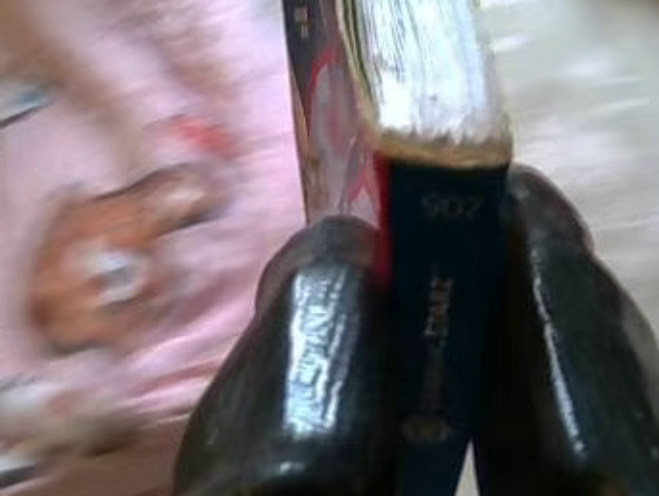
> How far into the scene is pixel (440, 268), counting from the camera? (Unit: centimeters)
I'd estimate 6.9 centimeters.
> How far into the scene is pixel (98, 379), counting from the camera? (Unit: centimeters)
I'd estimate 41.2 centimeters.
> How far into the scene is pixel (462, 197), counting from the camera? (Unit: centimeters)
I'd estimate 6.6 centimeters.
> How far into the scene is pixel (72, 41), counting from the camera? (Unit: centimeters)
I'd estimate 83.3 centimeters.
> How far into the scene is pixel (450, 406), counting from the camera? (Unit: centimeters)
I'd estimate 7.7 centimeters.
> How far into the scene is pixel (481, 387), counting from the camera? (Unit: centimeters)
I'd estimate 7.5 centimeters.
